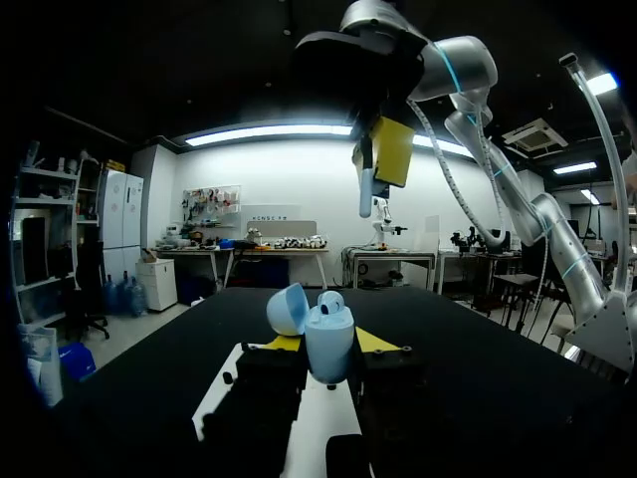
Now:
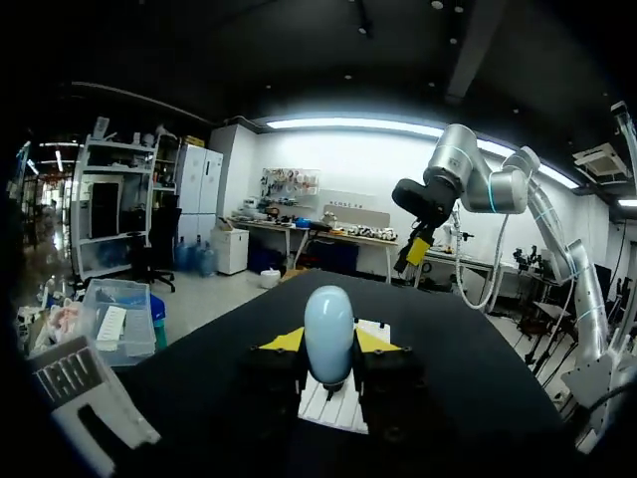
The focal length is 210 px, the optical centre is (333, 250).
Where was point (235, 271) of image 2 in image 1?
[166, 306]
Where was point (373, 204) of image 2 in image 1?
[297, 214]
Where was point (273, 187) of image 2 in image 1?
[194, 210]
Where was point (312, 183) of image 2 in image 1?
[232, 200]
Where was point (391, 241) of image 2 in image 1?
[321, 248]
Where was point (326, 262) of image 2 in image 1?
[257, 281]
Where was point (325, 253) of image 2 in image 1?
[254, 272]
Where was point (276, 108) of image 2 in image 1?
[196, 123]
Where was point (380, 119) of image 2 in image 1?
[299, 124]
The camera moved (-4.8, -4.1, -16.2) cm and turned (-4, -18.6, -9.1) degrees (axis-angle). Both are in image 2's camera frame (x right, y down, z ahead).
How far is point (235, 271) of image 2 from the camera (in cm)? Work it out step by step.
Same point in image 1: (166, 306)
Lens distortion: too large to triangulate
Estimated depth: about 274.6 cm
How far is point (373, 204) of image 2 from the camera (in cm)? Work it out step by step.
Same point in image 1: (297, 214)
Lens distortion: small
With the camera's turn undone = (297, 214) rotated by (4, 18.6, 9.1) degrees = (373, 199)
Parallax in y = 199 - 204 = -5 px, too small to triangulate
Estimated depth: about 314.0 cm
